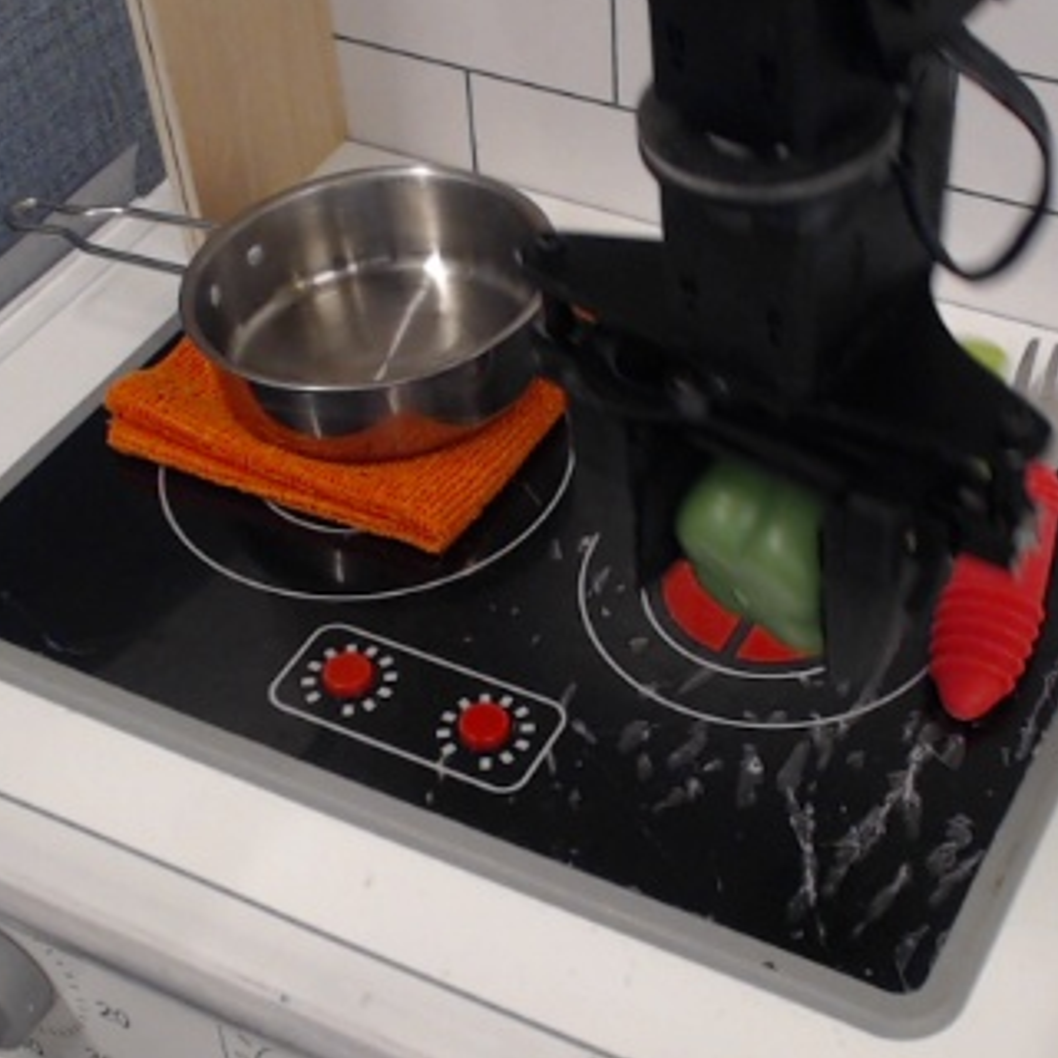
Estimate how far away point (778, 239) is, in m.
0.303
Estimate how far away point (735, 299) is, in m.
0.318
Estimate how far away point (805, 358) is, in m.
0.319
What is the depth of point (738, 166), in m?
0.294
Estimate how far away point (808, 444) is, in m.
0.345
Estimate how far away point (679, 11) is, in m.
0.285
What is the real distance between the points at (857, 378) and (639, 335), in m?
0.039
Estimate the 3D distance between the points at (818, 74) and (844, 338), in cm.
5.5
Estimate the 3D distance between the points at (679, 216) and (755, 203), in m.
0.024
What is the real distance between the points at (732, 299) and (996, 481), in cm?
5.2
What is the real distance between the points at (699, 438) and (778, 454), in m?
0.017
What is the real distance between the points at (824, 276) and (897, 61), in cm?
3.9
